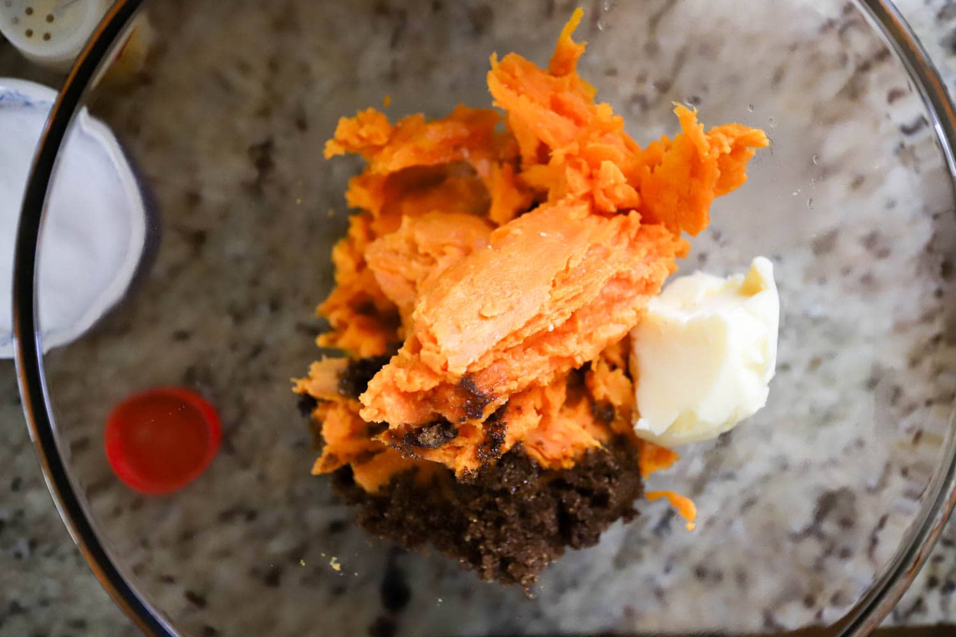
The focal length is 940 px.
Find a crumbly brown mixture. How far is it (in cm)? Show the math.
Position in the image: (503, 509)
Edges: (359, 523), (640, 495)
Apparent span = √((640 − 359)² + (523 − 495)²) = 282 px
Actual span ≈ 7.0 cm
Distance = focal length × actual span ÷ apparent span = 940 × 7.0 ÷ 282 = 23.3 cm
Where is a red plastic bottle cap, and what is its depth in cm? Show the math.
Position in the image: (162, 438)
Edges: (109, 461), (217, 415)
Apparent span = √((217 − 109)² + (461 − 415)²) = 117 px
Actual span ≈ 3.1 cm
Distance = focal length × actual span ÷ apparent span = 940 × 3.1 ÷ 117 = 24.9 cm
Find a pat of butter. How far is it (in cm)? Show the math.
Position in the image: (705, 354)
Edges: (654, 440), (763, 257)
Apparent span = √((763 − 654)² + (440 − 257)²) = 213 px
Actual span ≈ 5.1 cm
Distance = focal length × actual span ÷ apparent span = 940 × 5.1 ÷ 213 = 22.5 cm
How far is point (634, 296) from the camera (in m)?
0.223
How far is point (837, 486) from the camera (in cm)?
25.2
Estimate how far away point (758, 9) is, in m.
0.247
